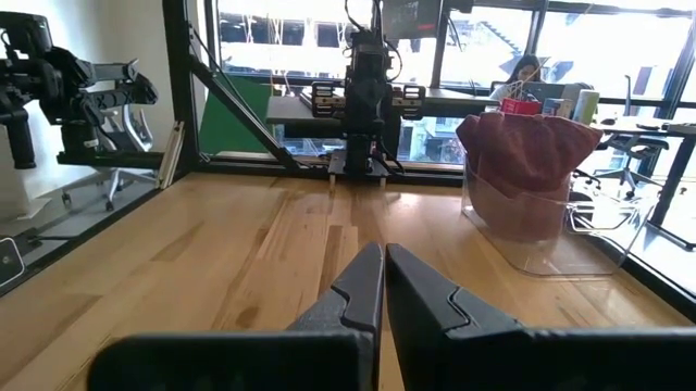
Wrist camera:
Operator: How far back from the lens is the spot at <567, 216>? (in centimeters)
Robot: 56 centimeters
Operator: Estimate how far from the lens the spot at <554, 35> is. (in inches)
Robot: 143 inches
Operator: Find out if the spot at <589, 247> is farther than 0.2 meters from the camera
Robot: yes
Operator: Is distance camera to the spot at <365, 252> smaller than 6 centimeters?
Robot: no
